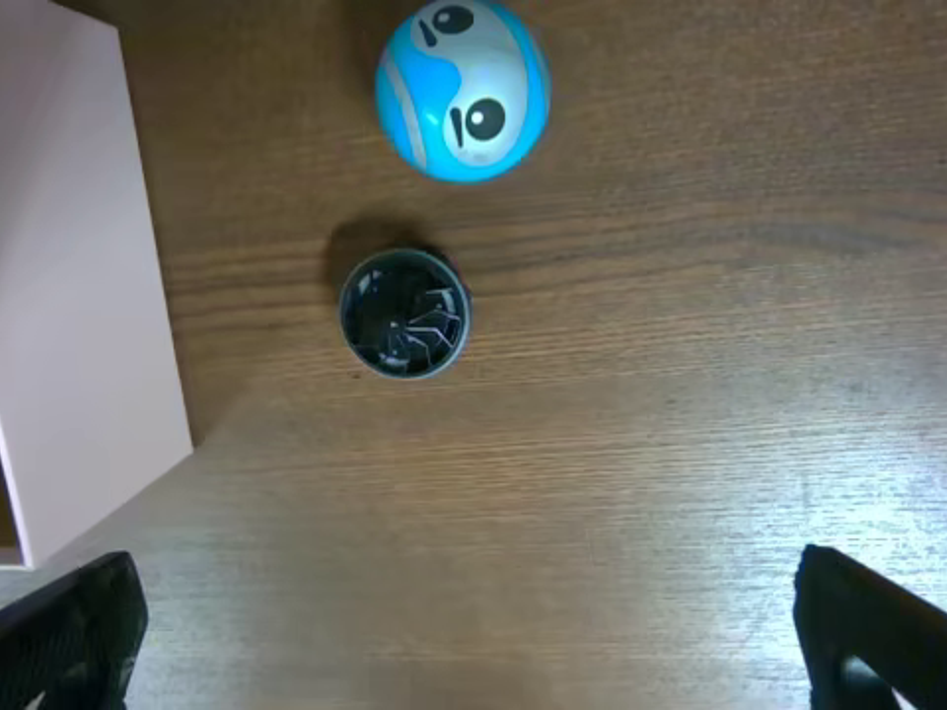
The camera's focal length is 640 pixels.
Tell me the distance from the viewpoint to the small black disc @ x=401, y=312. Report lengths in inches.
It's roughly 10.0 inches from the lens.

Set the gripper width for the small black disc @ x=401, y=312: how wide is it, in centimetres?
Something like 5.3 centimetres.

